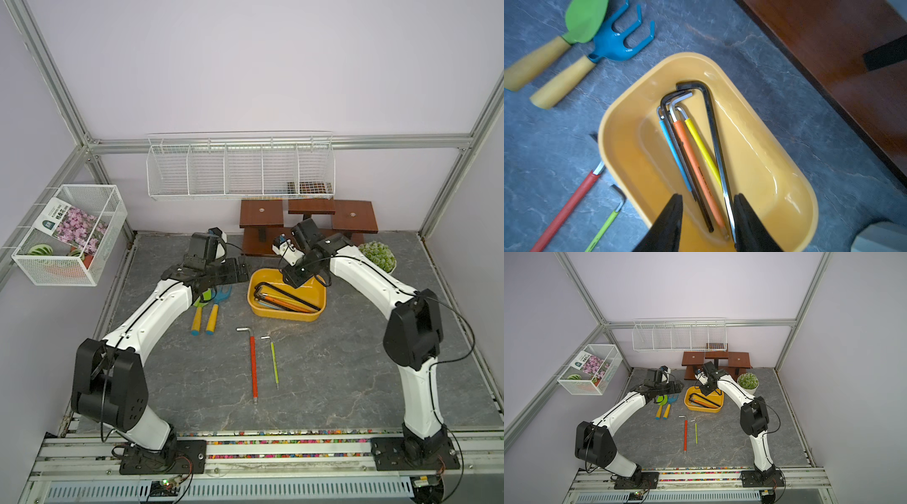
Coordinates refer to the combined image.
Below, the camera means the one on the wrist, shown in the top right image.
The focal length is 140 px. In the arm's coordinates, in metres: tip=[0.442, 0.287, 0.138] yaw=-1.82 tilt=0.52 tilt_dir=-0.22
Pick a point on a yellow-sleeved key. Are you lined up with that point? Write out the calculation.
Yellow-sleeved key: at (701, 147)
Spot straight below the gripper: (708, 164)
Offset right in the image ~ -0.010 m
Offset up in the image ~ 0.022 m
Image right, in the arm's axes = (cos(yaw), sin(yaw)) = (cos(-1.82), sin(-1.82)) = (-0.247, -0.969)
Image up, in the arm's axes = (-sin(yaw), cos(yaw)) = (0.969, -0.247)
Move = offset right * image right + offset up * image up = -0.010 * (-0.247, -0.969) + 0.022 * (0.969, -0.247) = (0.024, 0.004) m
Goal = tip + move = (0.442, 0.287) + (0.024, 0.004) = (0.466, 0.291) m
Distance to move = sqrt(0.024**2 + 0.004**2) = 0.024 m
Lined up (within 0.02 m)? 0.024 >= 0.02, so no
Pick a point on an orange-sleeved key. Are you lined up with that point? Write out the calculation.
Orange-sleeved key: at (689, 150)
Spot straight below the gripper: (708, 164)
Offset right in the image ~ -0.027 m
Offset up in the image ~ 0.019 m
Image right, in the arm's axes = (cos(yaw), sin(yaw)) = (cos(-1.82), sin(-1.82)) = (-0.247, -0.969)
Image up, in the arm's axes = (-sin(yaw), cos(yaw)) = (0.969, -0.247)
Move = offset right * image right + offset up * image up = -0.027 * (-0.247, -0.969) + 0.019 * (0.969, -0.247) = (0.025, 0.021) m
Goal = tip + move = (0.442, 0.287) + (0.025, 0.021) = (0.467, 0.308) m
Distance to move = sqrt(0.025**2 + 0.021**2) = 0.033 m
Lined up (within 0.02 m)? 0.033 >= 0.02, so no
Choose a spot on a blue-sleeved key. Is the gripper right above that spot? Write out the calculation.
Blue-sleeved key: at (673, 153)
Spot straight below the gripper: (708, 164)
Offset right in the image ~ -0.050 m
Offset up in the image ~ 0.015 m
Image right, in the arm's axes = (cos(yaw), sin(yaw)) = (cos(-1.82), sin(-1.82)) = (-0.247, -0.969)
Image up, in the arm's axes = (-sin(yaw), cos(yaw)) = (0.969, -0.247)
Move = offset right * image right + offset up * image up = -0.050 * (-0.247, -0.969) + 0.015 * (0.969, -0.247) = (0.027, 0.045) m
Goal = tip + move = (0.442, 0.287) + (0.027, 0.045) = (0.469, 0.332) m
Distance to move = sqrt(0.027**2 + 0.045**2) = 0.052 m
Lined up (within 0.02 m)? 0.052 >= 0.02, so no
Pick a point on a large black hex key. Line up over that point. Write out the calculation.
Large black hex key: at (715, 139)
Spot straight below the gripper: (708, 164)
Offset right in the image ~ 0.010 m
Offset up in the image ~ 0.035 m
Image right, in the arm's axes = (cos(yaw), sin(yaw)) = (cos(-1.82), sin(-1.82)) = (-0.247, -0.969)
Image up, in the arm's axes = (-sin(yaw), cos(yaw)) = (0.969, -0.247)
Move = offset right * image right + offset up * image up = 0.010 * (-0.247, -0.969) + 0.035 * (0.969, -0.247) = (0.031, -0.018) m
Goal = tip + move = (0.442, 0.287) + (0.031, -0.018) = (0.473, 0.269) m
Distance to move = sqrt(0.031**2 + (-0.018)**2) = 0.036 m
Lined up before moving (within 0.02 m)? 0.036 >= 0.02, so no
